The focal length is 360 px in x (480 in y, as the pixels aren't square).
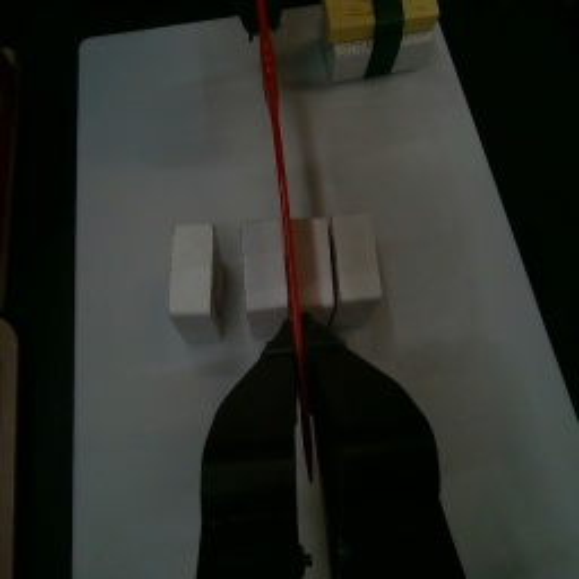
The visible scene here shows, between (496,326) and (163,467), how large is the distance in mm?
198

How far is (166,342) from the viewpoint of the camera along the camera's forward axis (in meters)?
0.198

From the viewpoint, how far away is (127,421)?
187mm

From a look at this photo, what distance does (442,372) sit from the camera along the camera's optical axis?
201mm

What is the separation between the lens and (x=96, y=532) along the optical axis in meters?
0.175

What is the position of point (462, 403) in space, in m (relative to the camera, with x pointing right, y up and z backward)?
(0.096, -0.047, -0.197)

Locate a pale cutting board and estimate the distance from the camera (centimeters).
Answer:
[136, 136], 22.8 centimeters

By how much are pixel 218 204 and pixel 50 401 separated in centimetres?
12.3

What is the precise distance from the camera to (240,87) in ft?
0.792

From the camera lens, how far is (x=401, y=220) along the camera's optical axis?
0.223 metres

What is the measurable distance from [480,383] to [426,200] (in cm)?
9.0

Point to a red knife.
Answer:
(272, 84)

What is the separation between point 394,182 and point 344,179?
33 millimetres

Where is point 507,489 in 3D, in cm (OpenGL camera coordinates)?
(11.5, -7.8, -18.5)

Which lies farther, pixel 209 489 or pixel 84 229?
pixel 84 229

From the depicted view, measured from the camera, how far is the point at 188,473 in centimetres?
18.3

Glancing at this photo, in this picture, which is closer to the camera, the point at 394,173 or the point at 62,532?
the point at 62,532

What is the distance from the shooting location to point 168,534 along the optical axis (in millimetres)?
176

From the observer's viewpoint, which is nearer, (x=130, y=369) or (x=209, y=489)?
(x=209, y=489)
